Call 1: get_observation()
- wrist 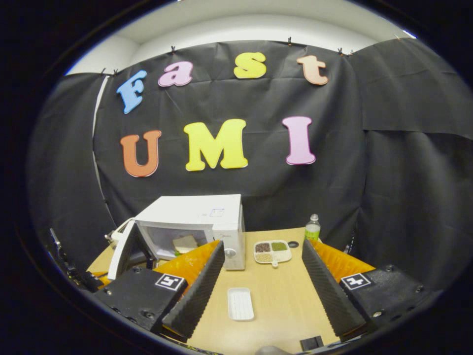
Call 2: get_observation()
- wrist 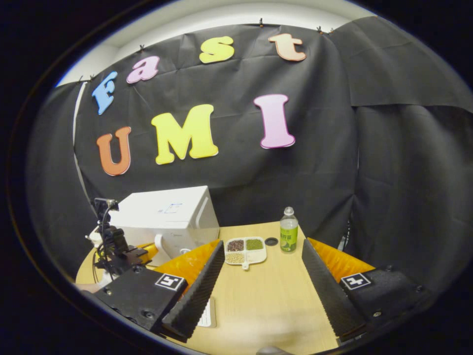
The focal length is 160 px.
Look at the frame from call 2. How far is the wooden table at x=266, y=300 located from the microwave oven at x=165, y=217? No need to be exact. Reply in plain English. distance from the wooden table at x=266, y=300 to the microwave oven at x=165, y=217 is roughly 0.40 m
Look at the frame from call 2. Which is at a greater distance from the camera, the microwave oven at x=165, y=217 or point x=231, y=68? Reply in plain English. From the camera's viewpoint, the farther of the microwave oven at x=165, y=217 and point x=231, y=68 is point x=231, y=68.
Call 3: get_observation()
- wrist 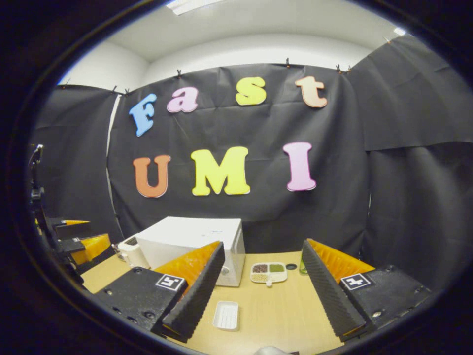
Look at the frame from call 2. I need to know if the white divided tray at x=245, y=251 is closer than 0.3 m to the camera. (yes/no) no
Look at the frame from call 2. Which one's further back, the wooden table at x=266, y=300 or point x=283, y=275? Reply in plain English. Looking at the wooden table at x=266, y=300 and point x=283, y=275, the one further back is point x=283, y=275.
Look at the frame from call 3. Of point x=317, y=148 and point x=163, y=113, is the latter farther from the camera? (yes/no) yes
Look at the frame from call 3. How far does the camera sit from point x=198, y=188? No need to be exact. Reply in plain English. Point x=198, y=188 has a depth from the camera of 0.95 m.
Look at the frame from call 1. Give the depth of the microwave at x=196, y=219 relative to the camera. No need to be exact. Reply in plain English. The z-distance from the camera to the microwave at x=196, y=219 is 0.50 m.
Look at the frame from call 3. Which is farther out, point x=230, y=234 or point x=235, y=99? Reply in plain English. When point x=230, y=234 and point x=235, y=99 are compared by camera distance, the farther is point x=235, y=99.
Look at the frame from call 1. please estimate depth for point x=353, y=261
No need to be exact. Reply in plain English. Point x=353, y=261 lies at roughly 0.07 m from the camera.
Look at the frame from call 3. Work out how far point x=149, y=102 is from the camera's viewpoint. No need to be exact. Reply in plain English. From where the picture was taken, point x=149, y=102 is about 0.92 m away.
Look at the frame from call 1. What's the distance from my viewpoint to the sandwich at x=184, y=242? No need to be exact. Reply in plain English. The sandwich at x=184, y=242 is at a depth of 0.61 m.
